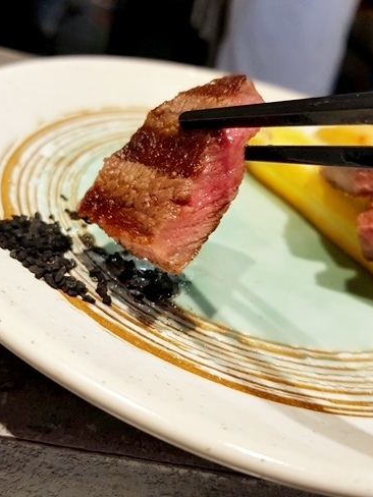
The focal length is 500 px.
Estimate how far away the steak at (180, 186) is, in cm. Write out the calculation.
Endpoints: (246, 76), (122, 247)
True size ≈ 7.2 cm
Size in pixels = sqrt((246 - 122)^2 + (247 - 76)^2) = 211 px
Depth = focal length * true size / size in pixels = 500 * 7.2 / 211 = 17.1 cm
